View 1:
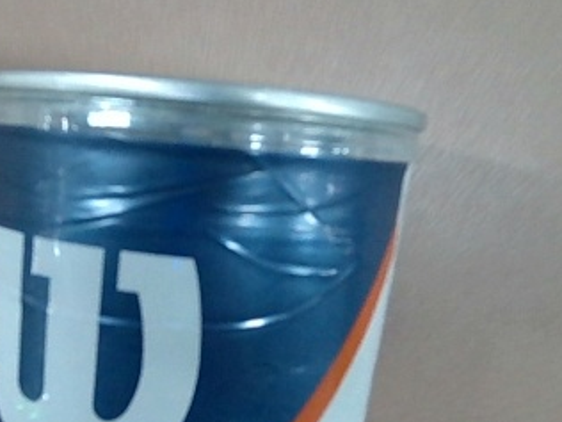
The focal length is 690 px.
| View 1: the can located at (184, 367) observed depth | 8.7 cm |
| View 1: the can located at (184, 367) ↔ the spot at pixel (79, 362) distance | 1.4 cm |
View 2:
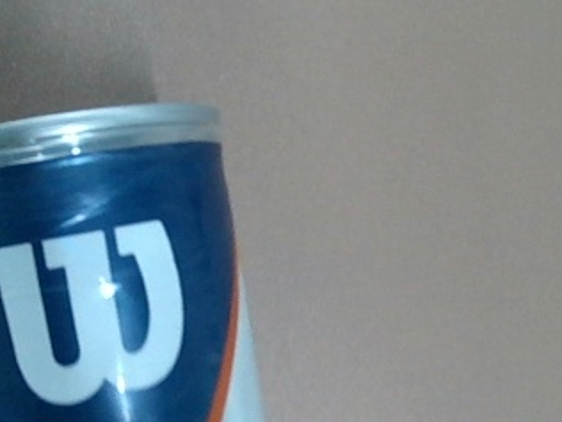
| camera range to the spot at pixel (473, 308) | 23.7 cm |
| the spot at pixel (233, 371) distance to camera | 13.0 cm |
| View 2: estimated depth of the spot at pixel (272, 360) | 21.1 cm |
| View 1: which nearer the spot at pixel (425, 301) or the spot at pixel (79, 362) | the spot at pixel (79, 362) |
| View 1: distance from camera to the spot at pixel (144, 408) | 8.7 cm |
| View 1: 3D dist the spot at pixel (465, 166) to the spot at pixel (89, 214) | 11.6 cm |
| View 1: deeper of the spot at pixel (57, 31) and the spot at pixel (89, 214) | the spot at pixel (57, 31) |
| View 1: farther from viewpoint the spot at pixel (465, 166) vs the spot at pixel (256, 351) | the spot at pixel (465, 166) |
